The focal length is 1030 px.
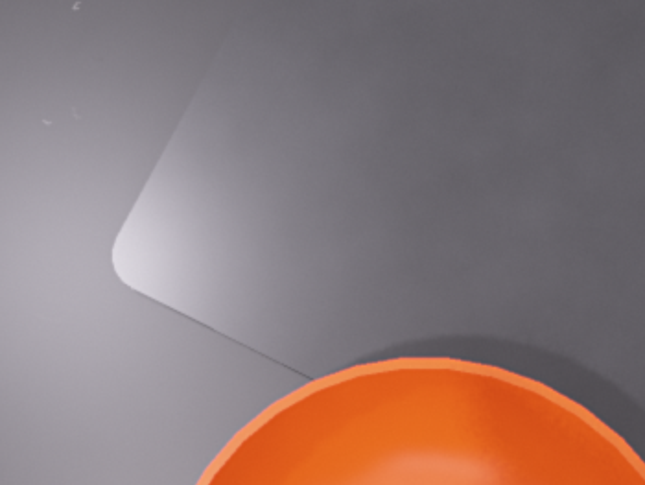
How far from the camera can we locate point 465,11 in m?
0.39

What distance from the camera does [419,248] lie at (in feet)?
1.21

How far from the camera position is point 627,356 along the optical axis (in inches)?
13.97

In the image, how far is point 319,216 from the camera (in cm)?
37.3

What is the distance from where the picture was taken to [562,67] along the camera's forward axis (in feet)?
1.25

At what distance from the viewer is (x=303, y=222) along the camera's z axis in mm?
373

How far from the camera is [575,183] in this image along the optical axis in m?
0.37
